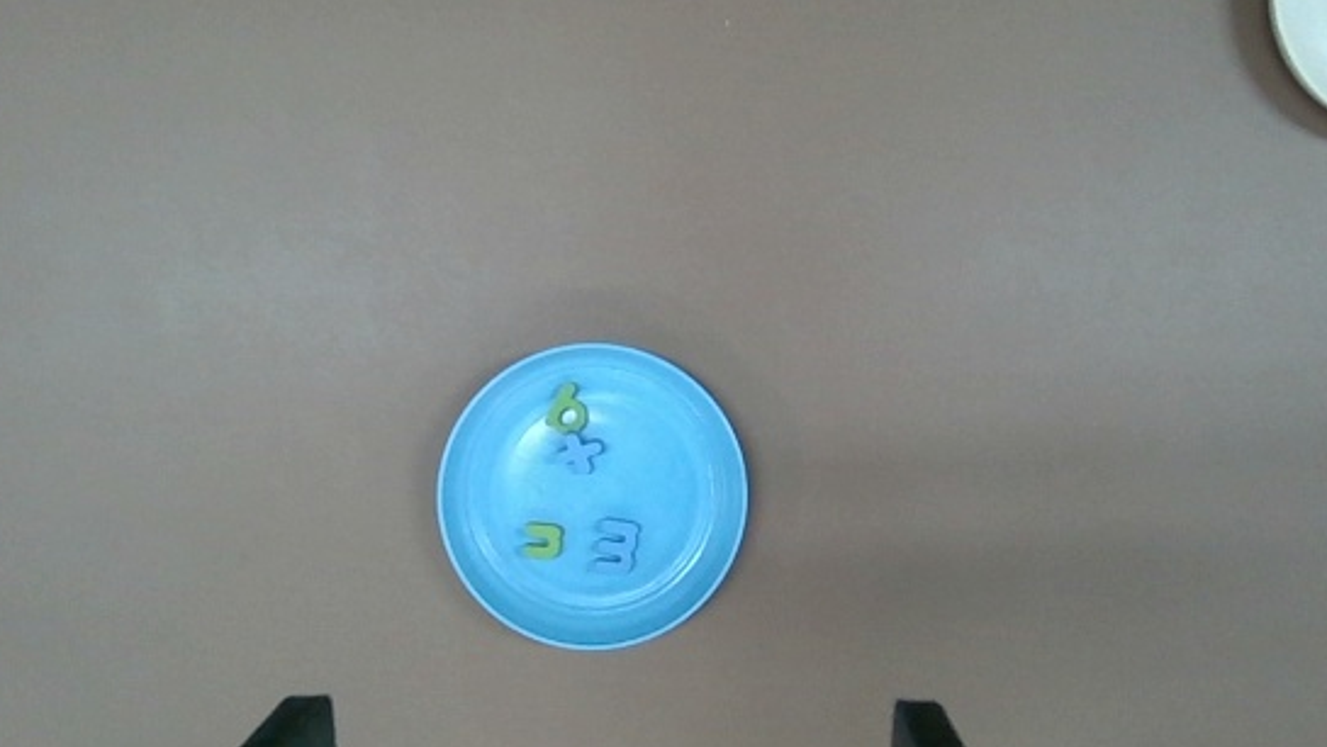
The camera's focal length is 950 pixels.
Q: For the blue plate at <592, 482>, is its width over 40 cm?
A: no
Q: Estimate the distance between the camera and the blue plate at <592, 482>. Answer in cm. No need to be exact. Answer in a sentence.
A: The depth of the blue plate at <592, 482> is 63 cm.
